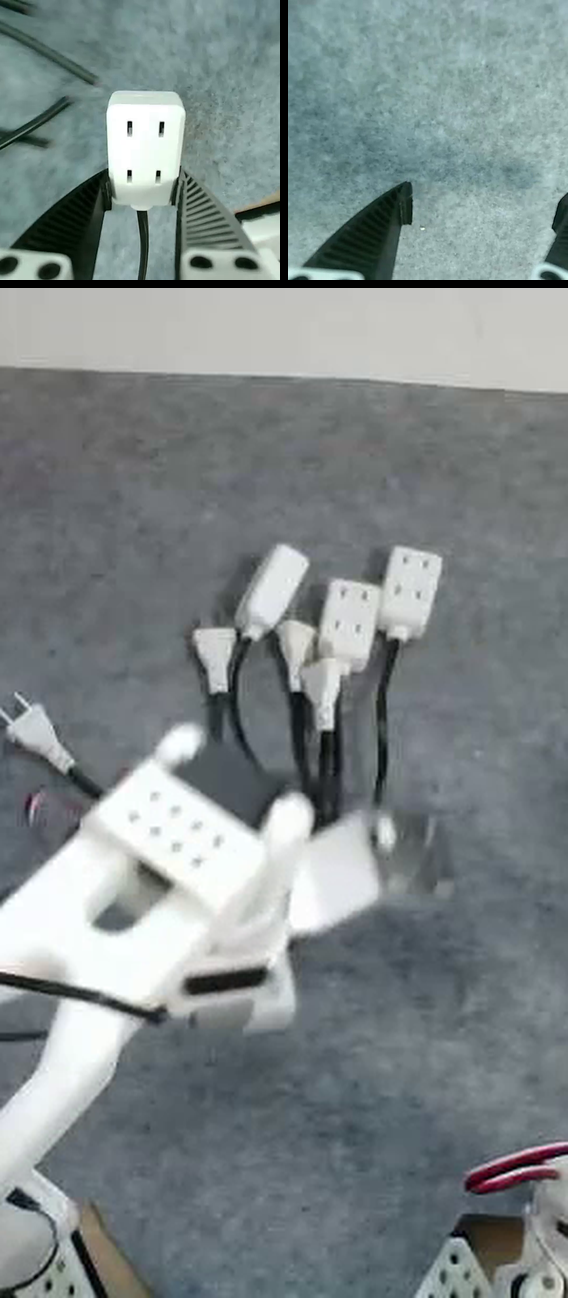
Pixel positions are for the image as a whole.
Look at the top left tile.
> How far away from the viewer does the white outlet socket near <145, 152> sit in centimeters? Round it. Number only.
11
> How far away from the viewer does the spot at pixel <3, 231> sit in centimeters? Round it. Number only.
18
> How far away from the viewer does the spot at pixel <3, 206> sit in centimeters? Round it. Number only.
17
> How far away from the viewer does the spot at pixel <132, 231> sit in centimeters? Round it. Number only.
20
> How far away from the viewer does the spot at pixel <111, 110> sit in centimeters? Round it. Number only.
10
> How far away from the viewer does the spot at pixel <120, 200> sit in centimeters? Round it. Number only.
12
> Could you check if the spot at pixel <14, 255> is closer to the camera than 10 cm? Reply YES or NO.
YES.
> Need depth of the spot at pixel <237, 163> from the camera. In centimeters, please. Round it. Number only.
17
